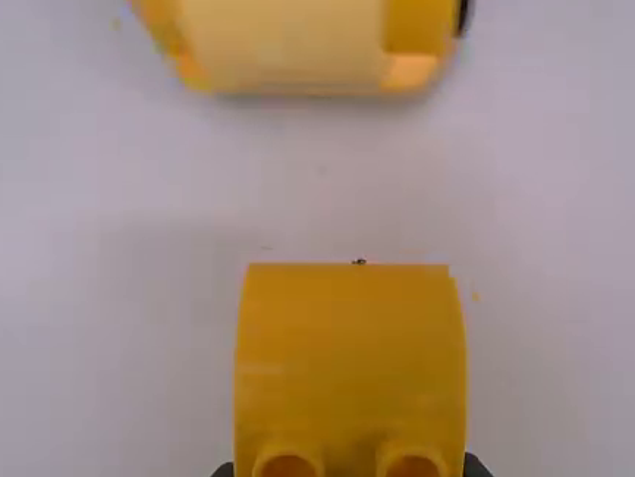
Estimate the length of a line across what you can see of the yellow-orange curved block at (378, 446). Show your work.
Physical size: about 3.1 cm
Opposite edges: (235, 446), (464, 446)
Size in pixels = 464 - 235 = 229 px
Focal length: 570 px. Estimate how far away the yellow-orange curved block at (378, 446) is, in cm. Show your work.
Depth = focal length * physical size / size in pixels = 570 * 3.1 / 229 = 7.7 cm
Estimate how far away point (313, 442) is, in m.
0.077
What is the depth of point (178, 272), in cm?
13.3
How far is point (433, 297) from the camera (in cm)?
8.5
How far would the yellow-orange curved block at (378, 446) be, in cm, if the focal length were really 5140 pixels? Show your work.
Depth = focal length * physical size / size in pixels = 5140 * 3.1 / 229 = 69.6 cm
